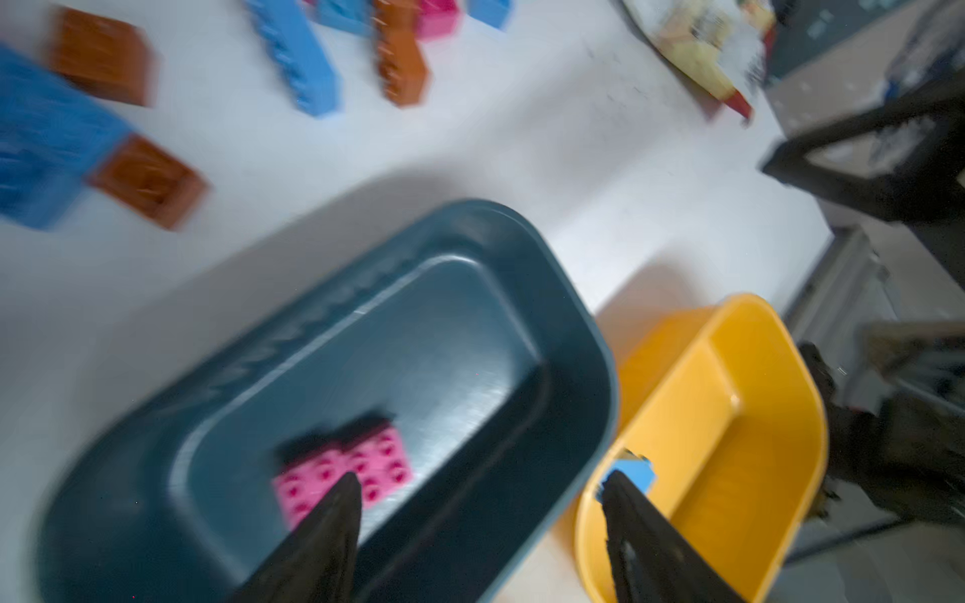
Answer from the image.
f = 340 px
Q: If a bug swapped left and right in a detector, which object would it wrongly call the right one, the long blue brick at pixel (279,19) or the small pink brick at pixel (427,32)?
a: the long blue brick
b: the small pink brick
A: a
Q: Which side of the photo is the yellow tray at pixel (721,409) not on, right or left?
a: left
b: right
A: a
